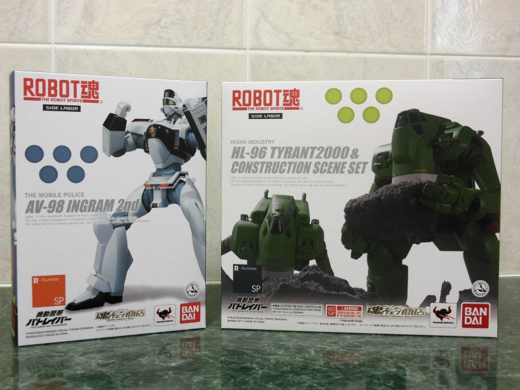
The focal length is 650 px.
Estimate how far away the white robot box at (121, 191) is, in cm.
49.9
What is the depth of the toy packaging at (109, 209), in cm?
49.9
